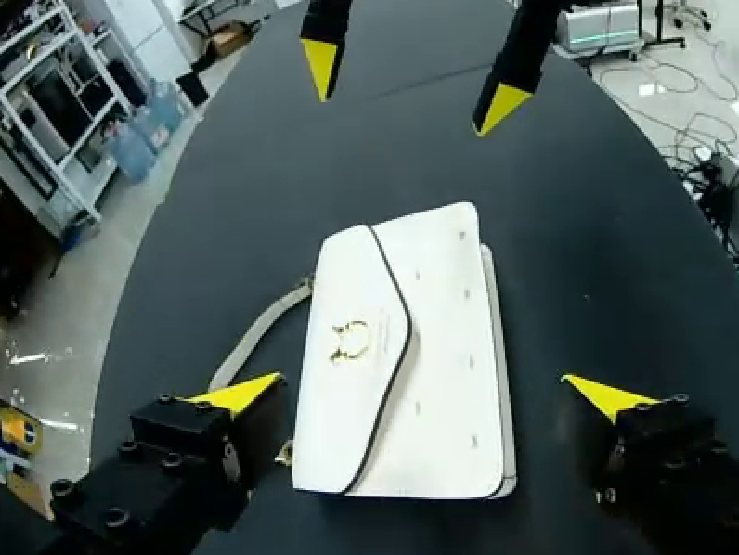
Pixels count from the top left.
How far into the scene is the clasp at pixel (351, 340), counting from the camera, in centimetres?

About 25.7cm

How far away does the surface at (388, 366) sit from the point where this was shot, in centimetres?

About 23.2cm

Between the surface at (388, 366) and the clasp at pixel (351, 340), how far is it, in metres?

About 0.036m

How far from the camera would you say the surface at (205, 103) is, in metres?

About 3.525m

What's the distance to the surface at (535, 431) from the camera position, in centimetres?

About 23.0cm

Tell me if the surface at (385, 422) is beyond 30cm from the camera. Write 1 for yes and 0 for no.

0

